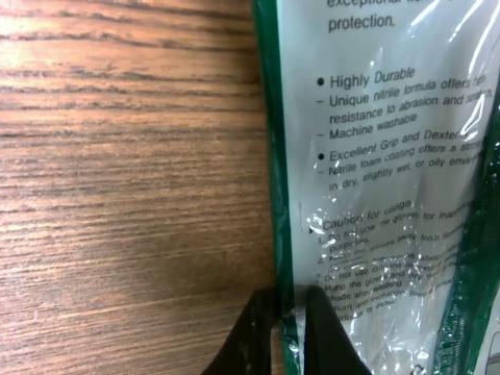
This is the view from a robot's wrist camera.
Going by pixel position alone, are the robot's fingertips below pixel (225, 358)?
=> no
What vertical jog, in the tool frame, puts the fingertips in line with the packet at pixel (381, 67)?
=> 6.4 cm up
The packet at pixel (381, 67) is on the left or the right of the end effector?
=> right
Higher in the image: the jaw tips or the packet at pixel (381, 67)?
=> the packet at pixel (381, 67)
